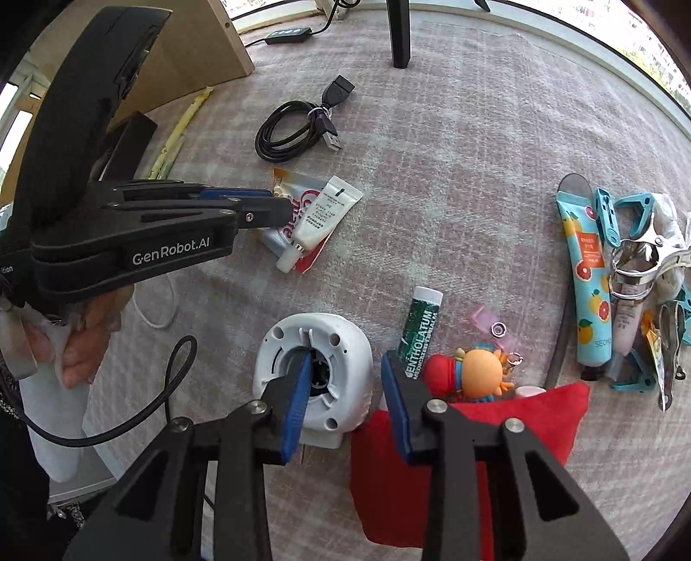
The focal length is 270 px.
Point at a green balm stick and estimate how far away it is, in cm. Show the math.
Location: (426, 302)
Edges: (403, 328), (431, 336)
Size in pixels = √((431 - 403)² + (336 - 328)²) = 29 px
Actual size ≈ 1.5 cm
Distance from the camera = focal length × actual size / size in pixels = 270 × 1.5 / 29 = 14.0 cm
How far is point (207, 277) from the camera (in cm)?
18.7
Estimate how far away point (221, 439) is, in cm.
5.8
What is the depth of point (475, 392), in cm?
11.6
